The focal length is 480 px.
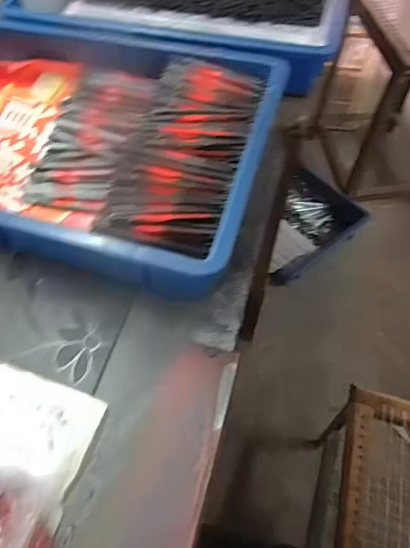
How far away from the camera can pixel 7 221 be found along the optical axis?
41.2 centimetres

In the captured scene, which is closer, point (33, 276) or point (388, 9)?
point (33, 276)

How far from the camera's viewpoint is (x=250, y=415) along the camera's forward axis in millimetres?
948

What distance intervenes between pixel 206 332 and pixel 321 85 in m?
1.03

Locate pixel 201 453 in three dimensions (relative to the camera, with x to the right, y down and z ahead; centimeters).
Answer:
(-0.5, 13.0, 37.9)

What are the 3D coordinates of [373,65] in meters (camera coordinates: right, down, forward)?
(0.430, -0.542, 1.257)

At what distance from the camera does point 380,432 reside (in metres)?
0.74

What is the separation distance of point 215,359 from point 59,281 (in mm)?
161

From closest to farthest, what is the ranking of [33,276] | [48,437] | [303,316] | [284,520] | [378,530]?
[48,437] < [33,276] < [378,530] < [284,520] < [303,316]

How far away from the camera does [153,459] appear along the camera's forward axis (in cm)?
38.1

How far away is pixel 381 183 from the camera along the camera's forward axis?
50.76 inches

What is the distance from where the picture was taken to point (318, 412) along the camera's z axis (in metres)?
1.11

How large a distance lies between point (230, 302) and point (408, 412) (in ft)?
1.43

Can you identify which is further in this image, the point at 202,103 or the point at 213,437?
the point at 202,103

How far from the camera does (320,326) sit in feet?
3.76

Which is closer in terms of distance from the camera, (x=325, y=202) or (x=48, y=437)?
(x=48, y=437)

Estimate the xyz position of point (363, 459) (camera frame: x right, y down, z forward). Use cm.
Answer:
(20.7, 24.4, 71.9)

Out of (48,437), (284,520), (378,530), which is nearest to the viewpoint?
(48,437)

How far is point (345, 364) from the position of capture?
3.659 ft

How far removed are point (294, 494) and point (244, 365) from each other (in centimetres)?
23.0

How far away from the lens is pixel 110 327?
1.411 ft

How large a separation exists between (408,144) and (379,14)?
36.2 centimetres

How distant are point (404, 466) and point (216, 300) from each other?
43.9 centimetres
